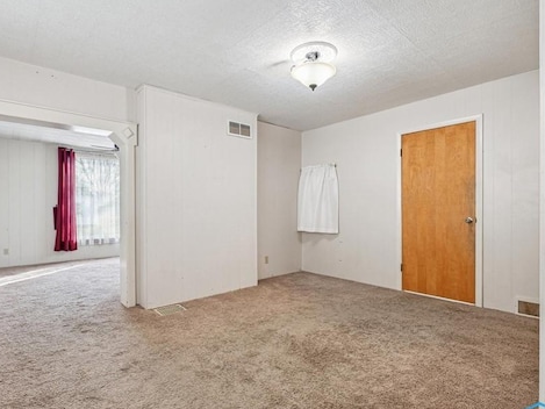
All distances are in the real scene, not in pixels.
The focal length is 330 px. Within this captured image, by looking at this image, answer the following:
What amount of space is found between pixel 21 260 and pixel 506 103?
26.1ft

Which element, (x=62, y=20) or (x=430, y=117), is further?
(x=430, y=117)

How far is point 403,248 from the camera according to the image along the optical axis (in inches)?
167

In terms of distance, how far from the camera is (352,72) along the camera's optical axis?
3191 millimetres

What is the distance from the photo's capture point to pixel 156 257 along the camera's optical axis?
140 inches

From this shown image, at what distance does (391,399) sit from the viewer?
1.85 meters

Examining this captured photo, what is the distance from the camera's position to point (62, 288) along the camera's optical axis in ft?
14.4

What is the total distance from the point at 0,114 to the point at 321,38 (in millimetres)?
2842

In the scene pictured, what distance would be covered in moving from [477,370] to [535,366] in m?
0.41

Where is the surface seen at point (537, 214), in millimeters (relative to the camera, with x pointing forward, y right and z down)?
(3246, 2618, 100)

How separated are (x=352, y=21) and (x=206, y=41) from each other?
1.13 m

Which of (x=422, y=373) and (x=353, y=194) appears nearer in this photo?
(x=422, y=373)

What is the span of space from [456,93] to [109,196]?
682cm

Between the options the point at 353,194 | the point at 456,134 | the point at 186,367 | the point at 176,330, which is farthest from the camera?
the point at 353,194

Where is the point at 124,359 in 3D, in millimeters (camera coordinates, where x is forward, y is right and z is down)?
(2319, -1069, 1125)

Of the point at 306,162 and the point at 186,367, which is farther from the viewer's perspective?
the point at 306,162

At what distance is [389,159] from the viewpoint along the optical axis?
440 centimetres

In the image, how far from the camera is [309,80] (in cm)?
277

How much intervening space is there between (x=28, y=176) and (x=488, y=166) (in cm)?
752

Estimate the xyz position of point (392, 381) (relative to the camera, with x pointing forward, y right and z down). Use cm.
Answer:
(204, 76, 112)

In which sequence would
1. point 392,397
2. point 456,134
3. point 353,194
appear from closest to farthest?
1. point 392,397
2. point 456,134
3. point 353,194

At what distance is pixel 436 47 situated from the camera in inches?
107

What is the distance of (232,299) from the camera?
3.88 meters
